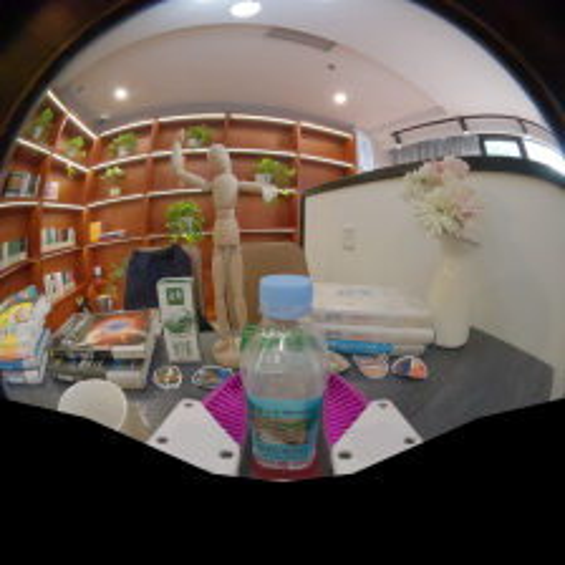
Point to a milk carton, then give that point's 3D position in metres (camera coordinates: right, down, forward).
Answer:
(177, 303), at (-0.152, 0.033, 0.290)

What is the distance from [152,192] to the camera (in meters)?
1.777

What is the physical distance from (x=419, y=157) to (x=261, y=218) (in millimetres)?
1948

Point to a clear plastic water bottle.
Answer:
(283,384)

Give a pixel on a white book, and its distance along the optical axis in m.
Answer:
[374, 314], 0.320 m

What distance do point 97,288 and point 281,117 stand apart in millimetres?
2847

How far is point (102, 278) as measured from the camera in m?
1.864

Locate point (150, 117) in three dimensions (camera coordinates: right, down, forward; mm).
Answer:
(-1412, -1731, 1453)

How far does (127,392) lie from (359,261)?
837 millimetres

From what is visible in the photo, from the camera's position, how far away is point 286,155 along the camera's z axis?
208.0 cm

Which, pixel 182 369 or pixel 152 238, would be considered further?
pixel 152 238

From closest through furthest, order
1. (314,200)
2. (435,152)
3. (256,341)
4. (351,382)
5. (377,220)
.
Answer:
(256,341)
(351,382)
(377,220)
(314,200)
(435,152)

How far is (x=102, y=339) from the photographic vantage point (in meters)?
0.253

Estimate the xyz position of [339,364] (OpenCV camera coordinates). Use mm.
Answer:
(81, 122, 302)

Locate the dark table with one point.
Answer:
[467,392]

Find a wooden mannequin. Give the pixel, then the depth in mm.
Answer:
(225, 233), 291 mm

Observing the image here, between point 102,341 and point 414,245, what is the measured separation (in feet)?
2.532

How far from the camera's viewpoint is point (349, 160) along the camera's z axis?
232.4 centimetres

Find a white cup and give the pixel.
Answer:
(97, 404)

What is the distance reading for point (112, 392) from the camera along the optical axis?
0.400 ft

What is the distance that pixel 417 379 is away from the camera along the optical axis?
250 mm

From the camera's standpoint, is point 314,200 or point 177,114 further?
point 177,114

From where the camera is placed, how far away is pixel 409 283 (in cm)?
59.4
